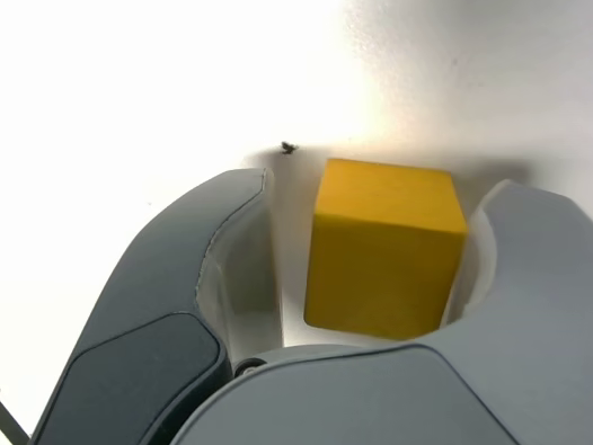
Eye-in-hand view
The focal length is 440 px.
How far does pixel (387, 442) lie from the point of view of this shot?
Roughly 0.052 m from the viewpoint.
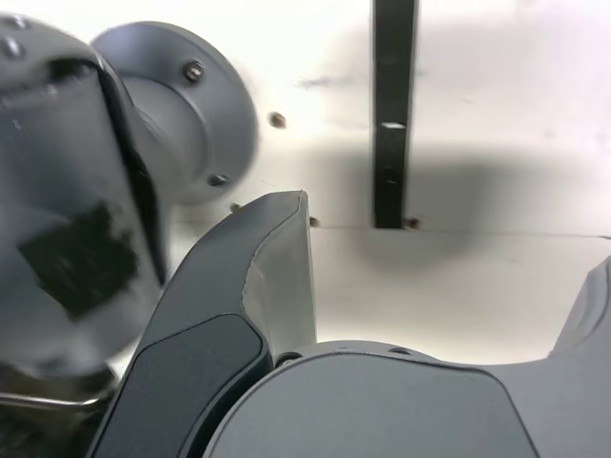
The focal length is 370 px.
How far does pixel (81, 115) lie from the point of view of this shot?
Roughly 0.115 m from the viewpoint.
